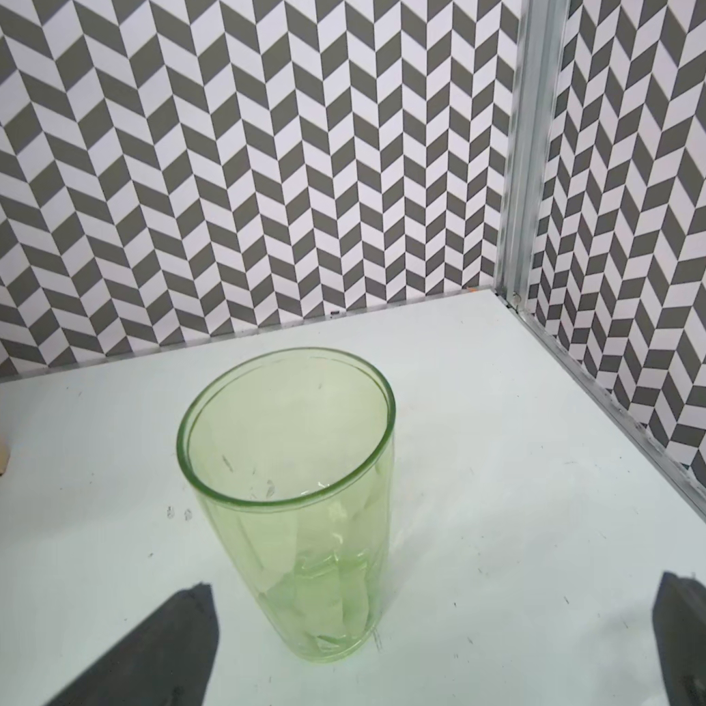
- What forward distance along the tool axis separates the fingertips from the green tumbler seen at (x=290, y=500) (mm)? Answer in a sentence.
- The forward offset of the green tumbler seen at (x=290, y=500) from the gripper's fingertips along the tool axis is 46 millimeters.
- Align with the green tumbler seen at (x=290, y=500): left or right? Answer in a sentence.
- From the hand's current position, the green tumbler seen at (x=290, y=500) is to the left.
